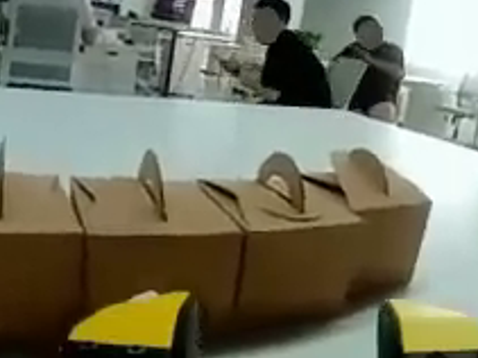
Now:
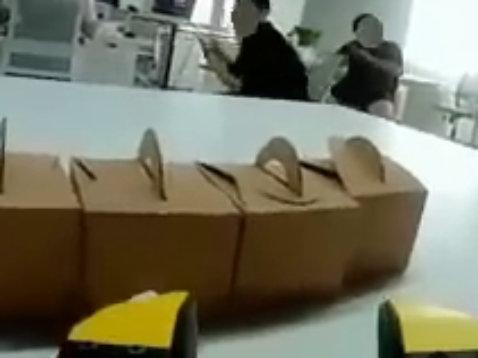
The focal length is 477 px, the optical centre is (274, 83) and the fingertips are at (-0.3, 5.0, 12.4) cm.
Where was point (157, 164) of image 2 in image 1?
[158, 184]
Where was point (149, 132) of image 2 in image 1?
[149, 152]
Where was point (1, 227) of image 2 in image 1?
[1, 252]
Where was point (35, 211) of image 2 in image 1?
[35, 236]
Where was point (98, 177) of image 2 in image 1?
[98, 199]
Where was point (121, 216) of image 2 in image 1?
[122, 238]
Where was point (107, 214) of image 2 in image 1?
[108, 236]
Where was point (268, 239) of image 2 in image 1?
[271, 256]
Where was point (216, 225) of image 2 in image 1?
[218, 244]
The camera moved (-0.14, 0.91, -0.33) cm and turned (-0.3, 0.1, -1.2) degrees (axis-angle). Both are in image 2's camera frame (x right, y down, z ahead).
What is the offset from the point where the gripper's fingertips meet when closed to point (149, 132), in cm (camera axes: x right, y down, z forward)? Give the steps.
Same point in image 1: (149, 152)
Lens distortion: small
Corrected for the turn = (149, 152) rotated by (0.3, -0.1, 1.2) degrees = (147, 147)
Disparity in y = 147 - 132 = 15 px
Pixels from centre = 147 - 83 = 64 px
Depth = (focal length × move down - pixels from centre × move ahead) / disparity = (477 × 0.91 - 64 × (-0.33)) / 15 = (434.07 - (-21.12)) / 15 = 455.19 / 15 = 30.3 cm
Right of the camera ≈ -8.2 cm
Down from the camera ≈ 3.2 cm
From the fingertips = (right, down, depth) - fingertips = (-8.2, 3.2, 30.3) - (-0.3, 5.0, 12.4) = (-7.9, -1.8, 17.9) cm
Between the fingers? no
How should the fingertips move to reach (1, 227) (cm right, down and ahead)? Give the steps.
Same point in image 1: (1, 252)
Lens distortion: too large to triangulate
Estimated depth ≈ 21.6 cm
Right of the camera ≈ -14.6 cm
Down from the camera ≈ 7.7 cm
From the fingertips = (right, down, depth) - fingertips = (-14.6, 7.7, 21.6) - (-0.3, 5.0, 12.4) = (-14.3, 2.7, 9.2) cm
Between the fingers? no
